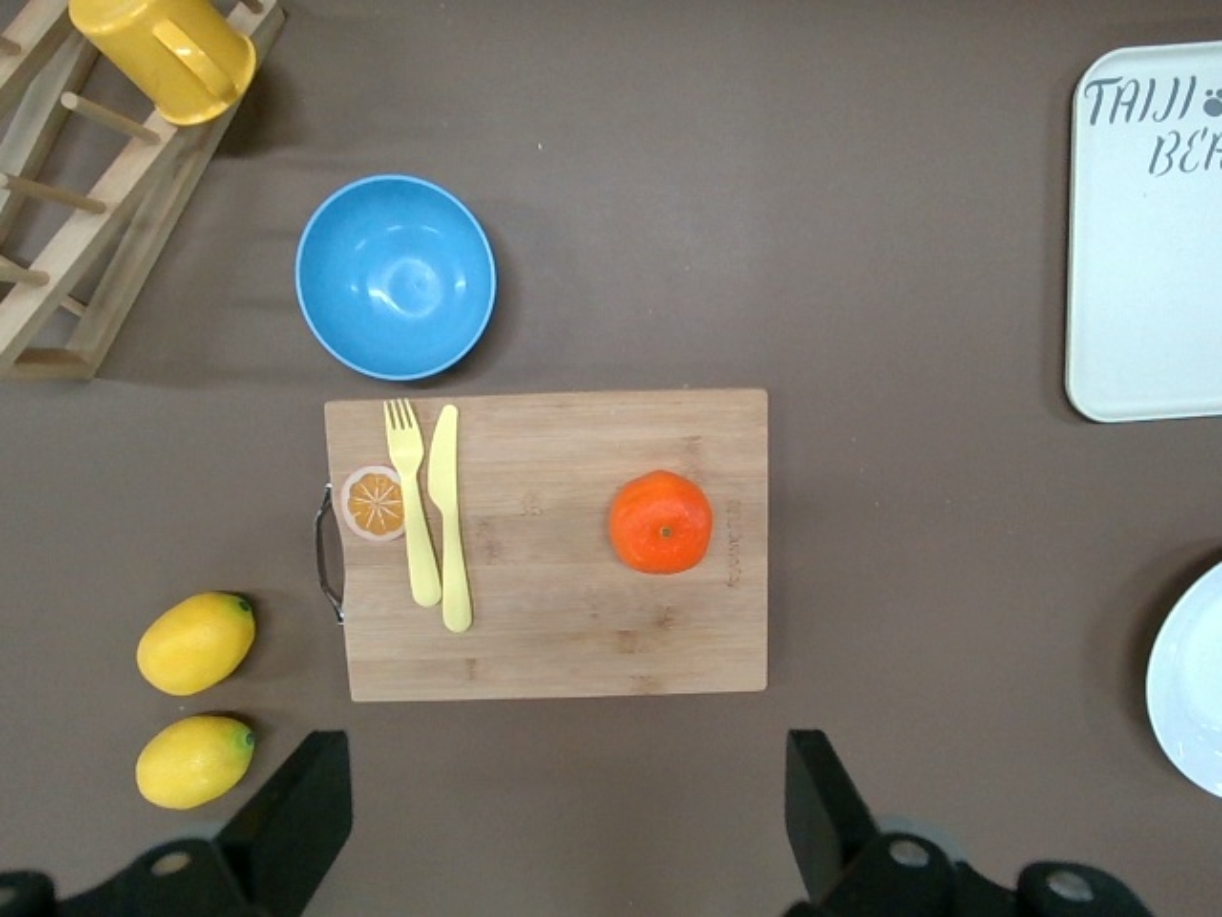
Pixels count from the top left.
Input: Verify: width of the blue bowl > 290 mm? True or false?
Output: False.
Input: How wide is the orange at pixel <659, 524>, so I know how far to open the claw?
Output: Just about 71 mm.
